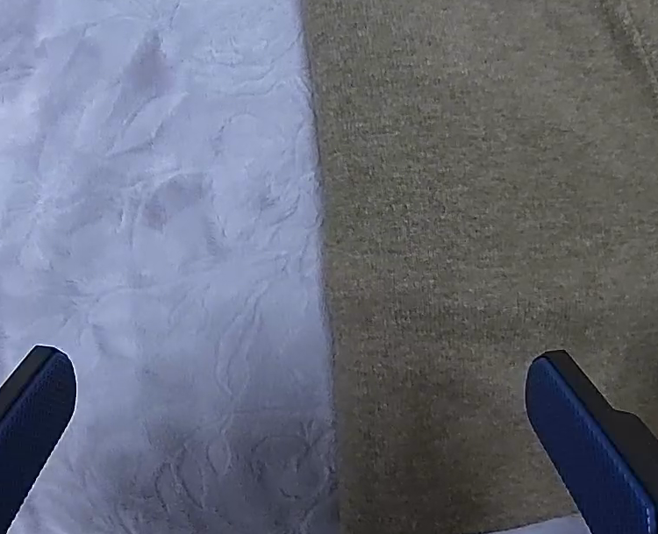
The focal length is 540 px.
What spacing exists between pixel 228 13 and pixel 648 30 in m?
0.22

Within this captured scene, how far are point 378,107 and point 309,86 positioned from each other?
3.3cm

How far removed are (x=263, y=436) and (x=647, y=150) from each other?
0.759ft

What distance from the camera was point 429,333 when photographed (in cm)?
22.8

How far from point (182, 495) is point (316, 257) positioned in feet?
0.42

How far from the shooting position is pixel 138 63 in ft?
0.78

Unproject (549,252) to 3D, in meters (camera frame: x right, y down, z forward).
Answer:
(0.100, -0.005, 0.231)

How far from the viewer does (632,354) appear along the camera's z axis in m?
0.23

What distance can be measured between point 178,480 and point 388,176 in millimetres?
168

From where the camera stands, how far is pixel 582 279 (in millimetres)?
231

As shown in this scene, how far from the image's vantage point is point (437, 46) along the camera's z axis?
23.7 cm

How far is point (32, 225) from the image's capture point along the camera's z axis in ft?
0.76

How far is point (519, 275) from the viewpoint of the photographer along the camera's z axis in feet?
0.75

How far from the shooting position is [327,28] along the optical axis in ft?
0.77

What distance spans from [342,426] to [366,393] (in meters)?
0.02

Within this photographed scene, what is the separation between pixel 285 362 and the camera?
23.4 centimetres

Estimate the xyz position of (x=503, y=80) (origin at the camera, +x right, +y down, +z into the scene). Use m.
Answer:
(0.084, -0.086, 0.236)

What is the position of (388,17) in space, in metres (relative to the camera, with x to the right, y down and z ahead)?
(0.030, -0.117, 0.236)
